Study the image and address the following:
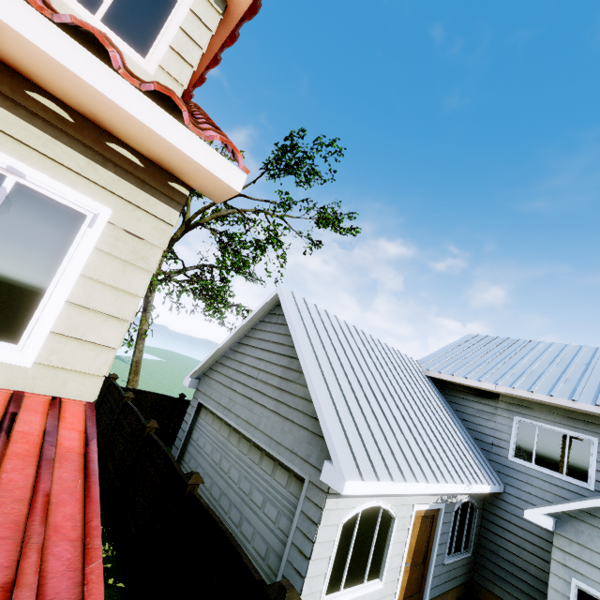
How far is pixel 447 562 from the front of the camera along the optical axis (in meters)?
8.09

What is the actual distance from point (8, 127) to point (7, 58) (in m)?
0.45

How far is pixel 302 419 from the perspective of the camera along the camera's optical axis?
6.04 m

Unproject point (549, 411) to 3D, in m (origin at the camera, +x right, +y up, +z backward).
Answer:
(7.89, -3.51, -9.47)

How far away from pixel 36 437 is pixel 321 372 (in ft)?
16.2

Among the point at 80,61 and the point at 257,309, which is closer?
the point at 80,61

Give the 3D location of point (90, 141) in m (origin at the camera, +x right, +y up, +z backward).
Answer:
(-1.74, 1.32, -2.49)

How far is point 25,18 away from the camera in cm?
187

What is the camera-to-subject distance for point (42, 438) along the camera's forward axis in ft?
6.32

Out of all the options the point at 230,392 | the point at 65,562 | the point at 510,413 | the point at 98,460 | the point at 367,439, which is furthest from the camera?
the point at 510,413

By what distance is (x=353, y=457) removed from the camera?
508cm

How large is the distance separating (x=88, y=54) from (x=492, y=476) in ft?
41.6

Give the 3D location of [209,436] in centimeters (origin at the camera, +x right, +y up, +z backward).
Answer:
(-251, -378, -832)

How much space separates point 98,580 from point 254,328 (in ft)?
24.2

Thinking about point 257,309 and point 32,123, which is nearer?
point 32,123

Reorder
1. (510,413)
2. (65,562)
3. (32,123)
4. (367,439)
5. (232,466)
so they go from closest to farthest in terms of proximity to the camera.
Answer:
(65,562) → (32,123) → (367,439) → (232,466) → (510,413)

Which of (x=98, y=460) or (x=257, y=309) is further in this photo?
(x=98, y=460)

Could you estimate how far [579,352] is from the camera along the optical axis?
489 inches

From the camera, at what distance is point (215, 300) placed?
16250 millimetres

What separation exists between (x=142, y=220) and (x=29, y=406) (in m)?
1.68

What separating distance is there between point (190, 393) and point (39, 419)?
2917cm

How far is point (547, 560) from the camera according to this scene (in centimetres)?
832

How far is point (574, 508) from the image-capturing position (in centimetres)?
616
